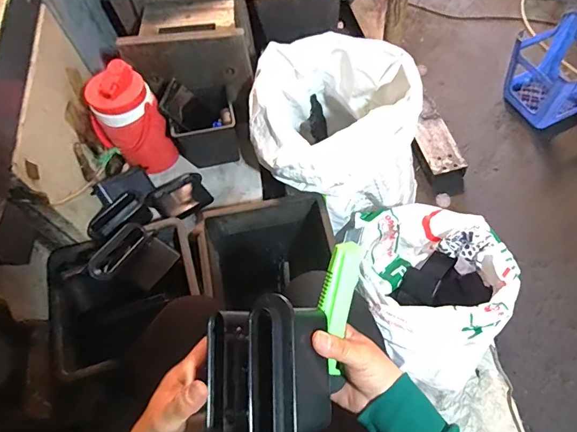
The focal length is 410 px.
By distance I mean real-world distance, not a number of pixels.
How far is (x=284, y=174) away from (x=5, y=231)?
1.524 ft

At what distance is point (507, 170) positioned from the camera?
4.652 ft

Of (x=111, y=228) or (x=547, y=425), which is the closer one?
(x=111, y=228)

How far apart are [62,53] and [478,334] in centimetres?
106.7

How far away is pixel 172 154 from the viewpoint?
1.019m

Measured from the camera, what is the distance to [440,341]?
34.61 inches

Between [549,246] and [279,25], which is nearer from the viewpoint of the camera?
[279,25]

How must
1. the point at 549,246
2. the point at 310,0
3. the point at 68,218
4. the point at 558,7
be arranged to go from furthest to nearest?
the point at 558,7 → the point at 549,246 → the point at 310,0 → the point at 68,218

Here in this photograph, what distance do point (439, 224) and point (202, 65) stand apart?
2.107 feet

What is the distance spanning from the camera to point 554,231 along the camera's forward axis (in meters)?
1.291

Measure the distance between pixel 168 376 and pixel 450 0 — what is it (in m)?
2.154

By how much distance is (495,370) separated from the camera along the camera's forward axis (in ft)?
3.512

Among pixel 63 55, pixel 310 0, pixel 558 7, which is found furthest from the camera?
pixel 558 7

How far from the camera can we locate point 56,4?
96.0 cm

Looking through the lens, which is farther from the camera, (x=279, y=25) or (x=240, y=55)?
(x=279, y=25)

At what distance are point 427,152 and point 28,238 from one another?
1.204m

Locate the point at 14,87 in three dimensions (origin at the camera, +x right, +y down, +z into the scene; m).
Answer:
(-0.425, -0.196, 0.741)

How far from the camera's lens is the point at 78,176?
2.851 feet

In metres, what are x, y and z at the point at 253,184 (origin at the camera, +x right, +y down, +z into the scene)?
(-0.072, -0.066, 0.959)

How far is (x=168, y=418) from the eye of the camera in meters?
0.339

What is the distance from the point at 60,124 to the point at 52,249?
0.791 feet

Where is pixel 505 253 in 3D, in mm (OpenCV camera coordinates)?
(513, 90, 895)

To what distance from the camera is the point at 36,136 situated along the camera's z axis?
766 mm
